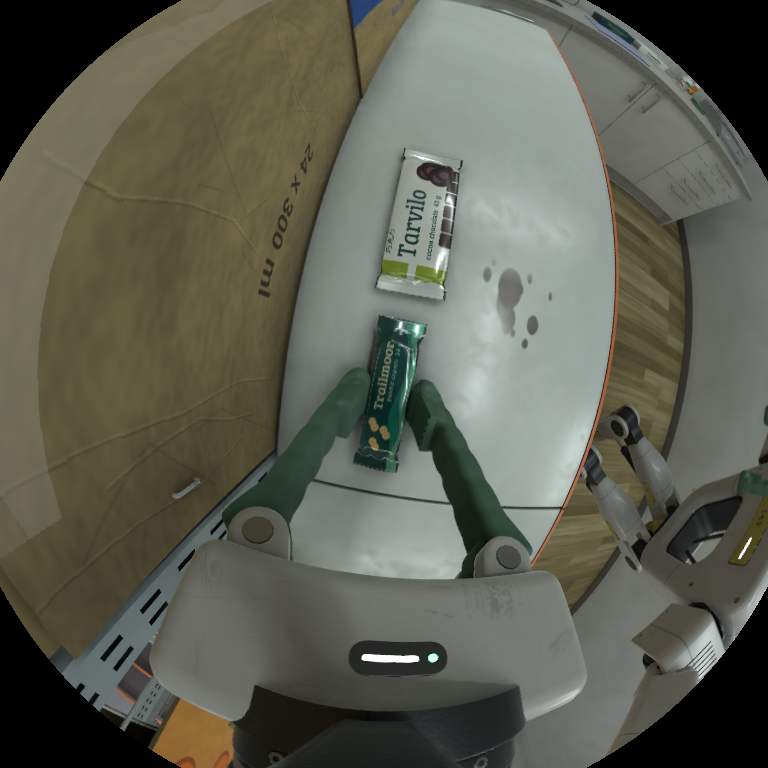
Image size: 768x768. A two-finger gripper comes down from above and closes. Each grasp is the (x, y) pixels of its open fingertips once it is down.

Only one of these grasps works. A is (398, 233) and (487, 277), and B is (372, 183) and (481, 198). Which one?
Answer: B

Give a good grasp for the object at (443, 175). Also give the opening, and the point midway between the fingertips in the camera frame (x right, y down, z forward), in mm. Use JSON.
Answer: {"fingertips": [[378, 208], [467, 225]], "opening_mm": 68, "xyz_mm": [29, -125, 165]}

